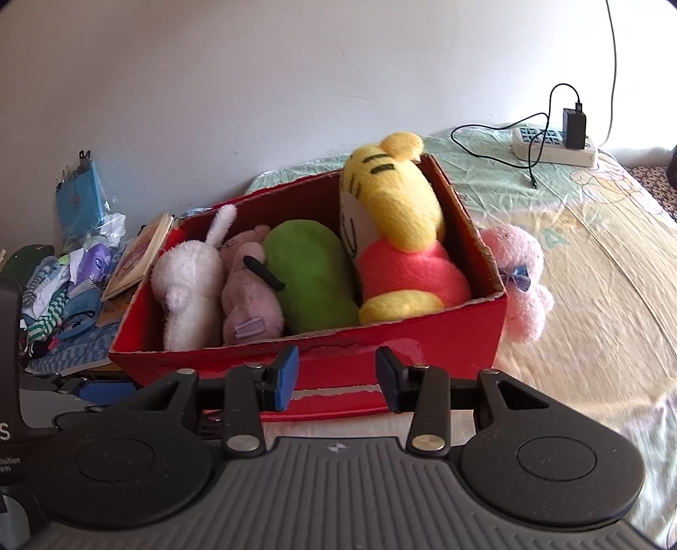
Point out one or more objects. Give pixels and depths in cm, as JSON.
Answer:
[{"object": "mauve plush", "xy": [250, 296], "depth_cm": 21.9}, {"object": "charger", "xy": [575, 128], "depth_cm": 36.4}, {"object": "pink plush", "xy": [520, 275], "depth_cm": 24.8}, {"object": "green plush", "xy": [308, 275], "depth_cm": 23.7}, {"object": "white plush", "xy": [185, 283], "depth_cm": 24.3}, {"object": "red cardboard box", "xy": [423, 351], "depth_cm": 17.7}]

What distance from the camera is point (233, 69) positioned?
0.51 meters

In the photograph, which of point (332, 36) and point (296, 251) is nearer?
point (296, 251)

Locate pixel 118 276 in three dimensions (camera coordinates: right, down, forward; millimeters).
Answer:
(-434, -2, 502)

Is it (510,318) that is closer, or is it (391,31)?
(510,318)

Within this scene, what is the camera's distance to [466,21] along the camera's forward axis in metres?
0.42

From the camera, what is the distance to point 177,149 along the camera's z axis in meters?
0.64

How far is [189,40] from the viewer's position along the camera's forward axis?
45.4 cm

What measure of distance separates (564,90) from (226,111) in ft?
2.51

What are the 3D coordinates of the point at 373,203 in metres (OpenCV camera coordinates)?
(0.020, -0.044, 0.184)

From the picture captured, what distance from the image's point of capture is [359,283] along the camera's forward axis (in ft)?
0.83

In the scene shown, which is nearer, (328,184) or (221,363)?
(221,363)

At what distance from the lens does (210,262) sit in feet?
0.88

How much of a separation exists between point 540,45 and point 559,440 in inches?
29.21

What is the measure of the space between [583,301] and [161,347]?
1.411 ft

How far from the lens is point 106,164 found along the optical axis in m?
0.64

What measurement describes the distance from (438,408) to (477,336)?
0.12 m

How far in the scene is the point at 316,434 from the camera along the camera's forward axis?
24.7cm
